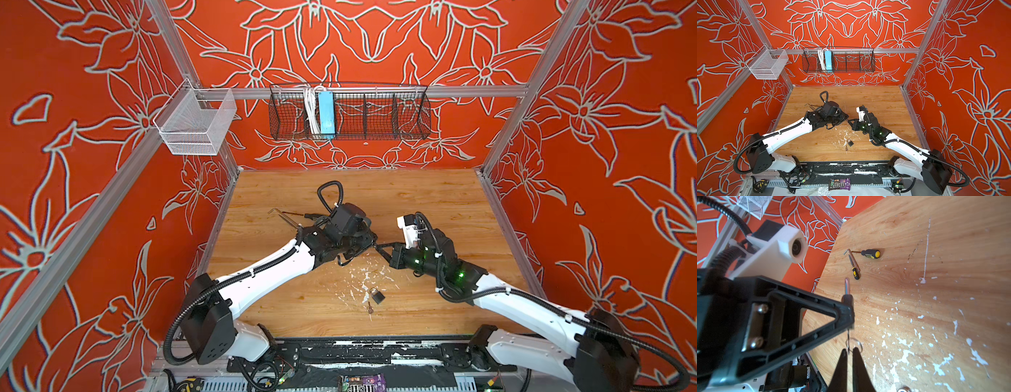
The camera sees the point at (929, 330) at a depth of 21 cm.
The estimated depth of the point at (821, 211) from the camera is 70 cm.
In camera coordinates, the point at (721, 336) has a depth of 7 cm.
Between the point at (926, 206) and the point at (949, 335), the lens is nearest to the point at (949, 335).
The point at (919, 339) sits 22 cm from the camera.
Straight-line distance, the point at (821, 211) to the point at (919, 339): 80 cm.
